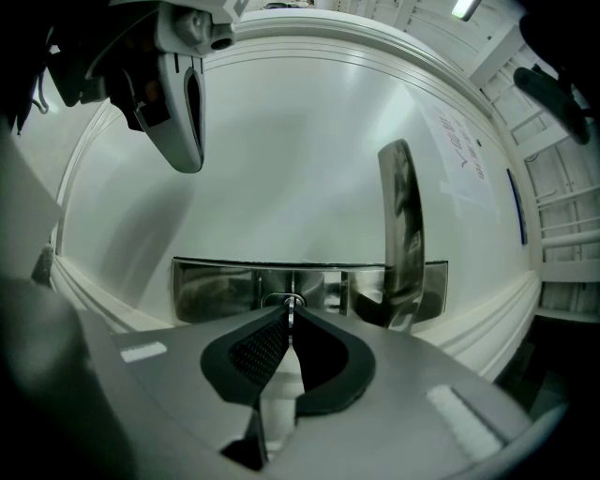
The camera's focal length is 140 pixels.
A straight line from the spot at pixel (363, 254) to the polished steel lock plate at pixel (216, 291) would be 0.146m long.
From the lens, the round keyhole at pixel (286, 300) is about 0.115m away.
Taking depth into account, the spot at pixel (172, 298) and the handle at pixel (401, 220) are 0.215m apart.
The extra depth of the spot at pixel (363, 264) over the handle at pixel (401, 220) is 0.060m.
